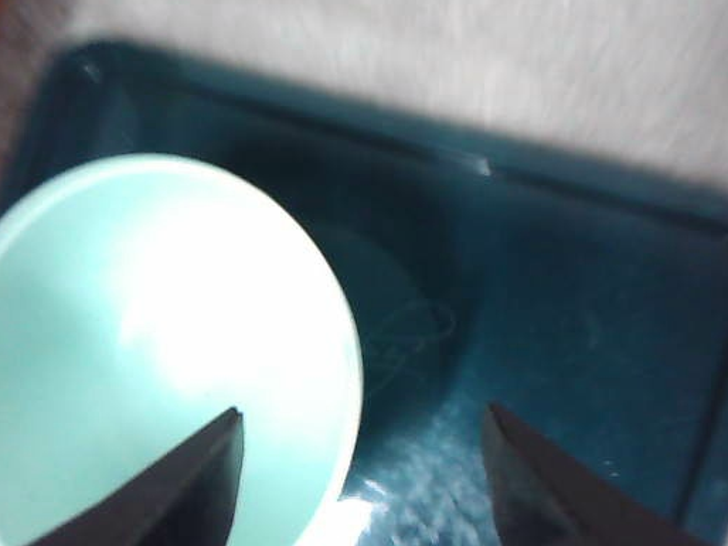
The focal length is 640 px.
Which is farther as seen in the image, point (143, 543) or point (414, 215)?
point (414, 215)

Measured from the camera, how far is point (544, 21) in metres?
0.207

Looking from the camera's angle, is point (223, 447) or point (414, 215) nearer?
point (223, 447)

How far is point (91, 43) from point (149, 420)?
5.69 inches

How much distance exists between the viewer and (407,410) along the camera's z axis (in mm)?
203

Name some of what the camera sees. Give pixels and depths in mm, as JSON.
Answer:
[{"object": "bowl", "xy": [136, 361], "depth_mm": 217}]

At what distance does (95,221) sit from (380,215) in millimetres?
88

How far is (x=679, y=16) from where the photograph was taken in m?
0.197

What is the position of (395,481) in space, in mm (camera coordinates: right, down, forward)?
(10, 66, 202)

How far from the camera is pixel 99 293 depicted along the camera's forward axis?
20.6 centimetres

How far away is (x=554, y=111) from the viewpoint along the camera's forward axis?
203 millimetres

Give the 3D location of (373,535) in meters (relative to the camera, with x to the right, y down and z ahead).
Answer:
(0.003, 0.083, 0.202)

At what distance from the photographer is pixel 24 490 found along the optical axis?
184 mm

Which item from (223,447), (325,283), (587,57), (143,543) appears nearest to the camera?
(143,543)

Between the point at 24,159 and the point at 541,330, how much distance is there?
0.203m

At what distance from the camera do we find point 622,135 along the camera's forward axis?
197 millimetres

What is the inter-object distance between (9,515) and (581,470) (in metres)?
0.158

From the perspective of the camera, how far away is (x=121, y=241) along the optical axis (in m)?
0.197
